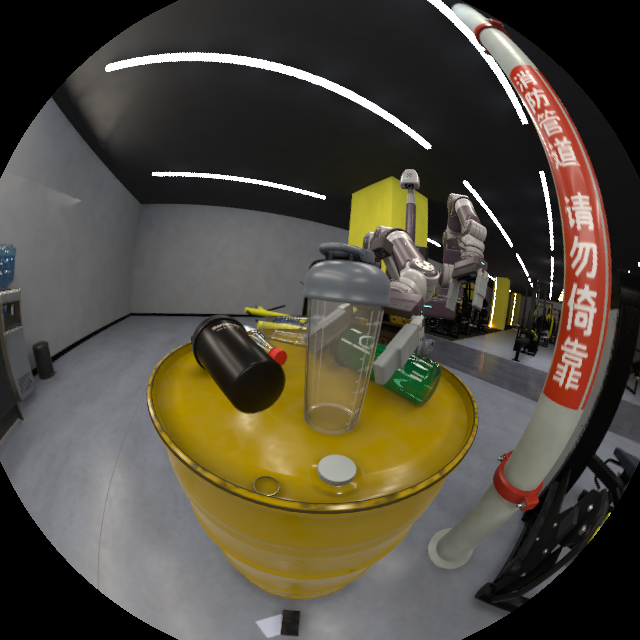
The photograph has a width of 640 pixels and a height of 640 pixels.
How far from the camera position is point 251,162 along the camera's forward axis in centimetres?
261.6

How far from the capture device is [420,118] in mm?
1296

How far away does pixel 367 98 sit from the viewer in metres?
1.191

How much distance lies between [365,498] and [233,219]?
603.4 centimetres

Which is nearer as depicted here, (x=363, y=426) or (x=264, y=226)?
(x=363, y=426)

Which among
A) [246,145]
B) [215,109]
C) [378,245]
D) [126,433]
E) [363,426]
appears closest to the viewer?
[363,426]

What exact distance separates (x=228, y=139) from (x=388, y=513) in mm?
3426

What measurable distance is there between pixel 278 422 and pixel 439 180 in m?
3.773

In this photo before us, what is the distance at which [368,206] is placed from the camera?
129.81 inches

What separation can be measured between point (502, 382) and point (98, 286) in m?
7.072

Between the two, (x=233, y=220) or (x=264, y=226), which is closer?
(x=233, y=220)

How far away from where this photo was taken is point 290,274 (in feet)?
19.632

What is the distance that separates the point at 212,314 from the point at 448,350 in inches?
231.37

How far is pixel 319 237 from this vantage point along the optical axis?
6.168 meters

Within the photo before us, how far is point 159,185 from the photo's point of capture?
2846mm

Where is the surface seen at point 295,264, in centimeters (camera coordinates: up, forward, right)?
(162.3, 599.3, -71.7)

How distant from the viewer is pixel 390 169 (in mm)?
2538

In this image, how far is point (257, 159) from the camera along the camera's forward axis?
2536mm

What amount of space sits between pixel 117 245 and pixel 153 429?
438.9cm

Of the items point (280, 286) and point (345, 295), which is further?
point (280, 286)

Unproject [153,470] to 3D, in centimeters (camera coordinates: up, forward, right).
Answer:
(-84.4, 69.8, -93.4)

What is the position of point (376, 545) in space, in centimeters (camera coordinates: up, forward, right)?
(-28.1, 14.6, 7.0)

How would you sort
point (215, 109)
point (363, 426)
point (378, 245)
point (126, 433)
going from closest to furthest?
point (363, 426) < point (378, 245) < point (126, 433) < point (215, 109)
